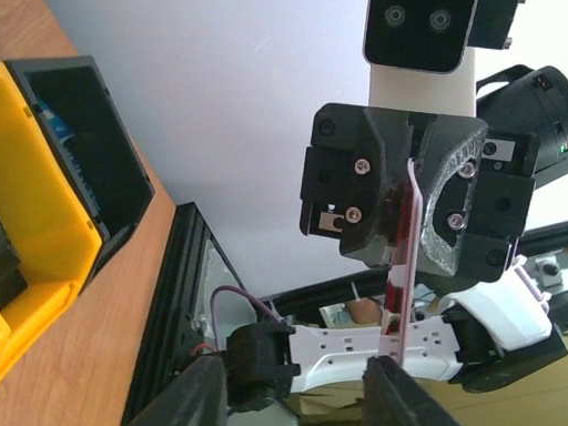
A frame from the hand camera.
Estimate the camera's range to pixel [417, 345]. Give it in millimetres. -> That's 476 mm.
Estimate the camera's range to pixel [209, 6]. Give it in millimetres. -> That's 548 mm.
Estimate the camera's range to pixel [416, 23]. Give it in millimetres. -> That's 178 mm.
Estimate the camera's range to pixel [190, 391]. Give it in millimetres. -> That's 77 mm.
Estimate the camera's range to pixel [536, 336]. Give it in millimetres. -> That's 430 mm.
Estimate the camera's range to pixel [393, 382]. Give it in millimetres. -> That's 78 mm.
